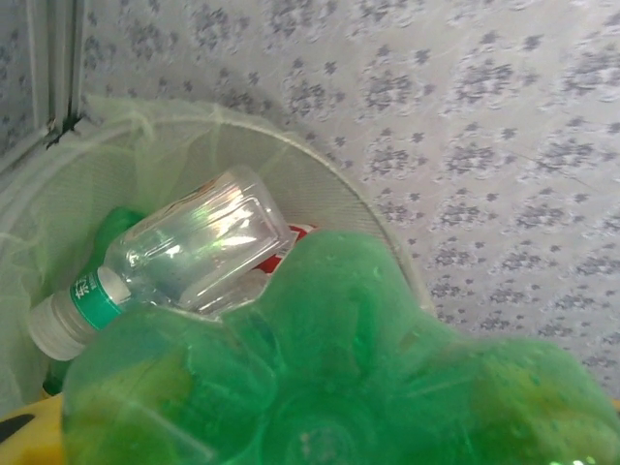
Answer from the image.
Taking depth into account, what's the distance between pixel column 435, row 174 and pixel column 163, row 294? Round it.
32 cm
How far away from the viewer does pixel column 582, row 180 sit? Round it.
39 cm
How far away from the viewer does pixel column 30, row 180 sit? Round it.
18 cm
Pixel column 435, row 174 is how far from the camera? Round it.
43 cm
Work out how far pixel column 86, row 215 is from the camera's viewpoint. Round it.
24 cm
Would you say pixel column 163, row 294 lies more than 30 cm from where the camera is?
no
